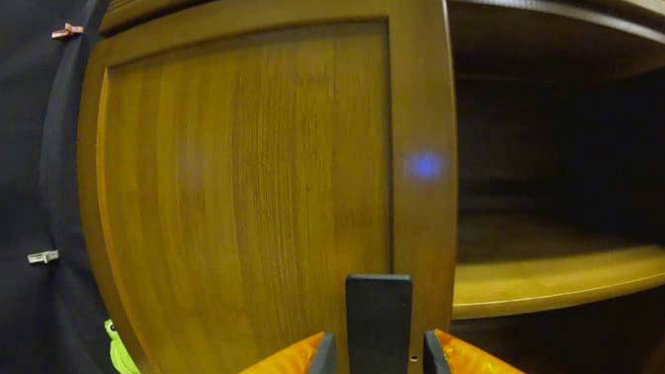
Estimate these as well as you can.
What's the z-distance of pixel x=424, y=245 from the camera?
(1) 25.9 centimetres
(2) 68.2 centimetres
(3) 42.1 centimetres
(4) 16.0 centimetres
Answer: (4)
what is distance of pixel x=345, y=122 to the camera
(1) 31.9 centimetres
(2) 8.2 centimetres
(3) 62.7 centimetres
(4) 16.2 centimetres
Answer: (4)
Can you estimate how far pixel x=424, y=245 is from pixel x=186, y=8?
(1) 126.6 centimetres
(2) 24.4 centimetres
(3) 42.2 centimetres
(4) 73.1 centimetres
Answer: (2)
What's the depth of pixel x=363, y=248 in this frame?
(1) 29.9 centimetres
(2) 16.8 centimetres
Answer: (2)
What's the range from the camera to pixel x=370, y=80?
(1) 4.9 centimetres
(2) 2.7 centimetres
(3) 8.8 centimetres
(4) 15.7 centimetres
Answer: (4)
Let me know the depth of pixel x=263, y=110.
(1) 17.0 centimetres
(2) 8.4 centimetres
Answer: (1)
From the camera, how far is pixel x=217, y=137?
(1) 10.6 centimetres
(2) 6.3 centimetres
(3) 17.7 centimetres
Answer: (3)
